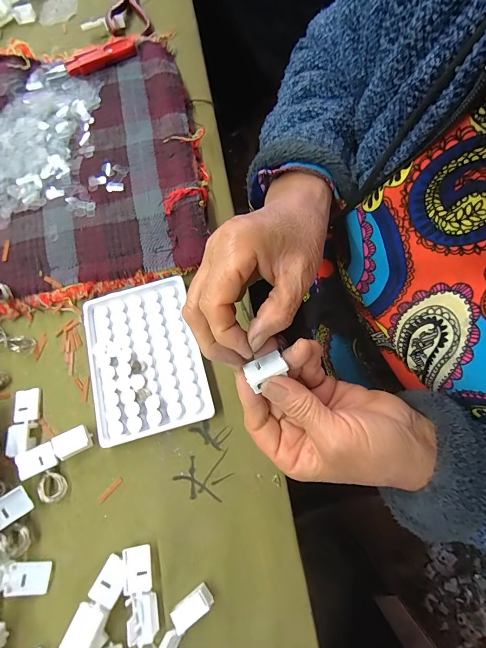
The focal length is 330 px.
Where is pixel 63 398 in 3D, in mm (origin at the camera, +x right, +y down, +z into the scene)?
(-156, 64, 288)

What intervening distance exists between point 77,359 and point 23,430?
6.9 cm

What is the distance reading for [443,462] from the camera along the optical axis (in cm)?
19.5

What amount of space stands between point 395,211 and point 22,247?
0.33 m

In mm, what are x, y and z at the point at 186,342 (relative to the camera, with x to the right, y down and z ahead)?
(-50, 16, 289)

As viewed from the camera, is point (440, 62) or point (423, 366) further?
point (423, 366)

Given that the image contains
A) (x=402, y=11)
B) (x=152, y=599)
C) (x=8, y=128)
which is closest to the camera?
(x=402, y=11)

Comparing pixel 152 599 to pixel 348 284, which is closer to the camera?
pixel 152 599

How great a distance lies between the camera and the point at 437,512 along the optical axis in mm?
197

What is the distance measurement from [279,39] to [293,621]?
2.938 ft

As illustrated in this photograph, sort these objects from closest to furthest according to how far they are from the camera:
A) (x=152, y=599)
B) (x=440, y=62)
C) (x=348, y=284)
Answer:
(x=440, y=62)
(x=152, y=599)
(x=348, y=284)

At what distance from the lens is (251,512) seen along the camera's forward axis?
250 mm

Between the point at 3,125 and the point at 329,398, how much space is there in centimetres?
43.8

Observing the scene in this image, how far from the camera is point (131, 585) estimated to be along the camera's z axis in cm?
23.1

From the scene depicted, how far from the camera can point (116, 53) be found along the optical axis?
1.289 ft

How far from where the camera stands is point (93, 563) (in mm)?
243

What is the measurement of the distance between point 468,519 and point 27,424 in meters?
0.32

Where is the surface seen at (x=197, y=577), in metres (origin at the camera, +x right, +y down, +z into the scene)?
(-0.033, 0.182, 0.238)

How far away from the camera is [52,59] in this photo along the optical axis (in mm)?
418

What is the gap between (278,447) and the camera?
0.739ft

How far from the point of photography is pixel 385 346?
0.31 metres

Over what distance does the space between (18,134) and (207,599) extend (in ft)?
1.52

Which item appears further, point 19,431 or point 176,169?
point 176,169
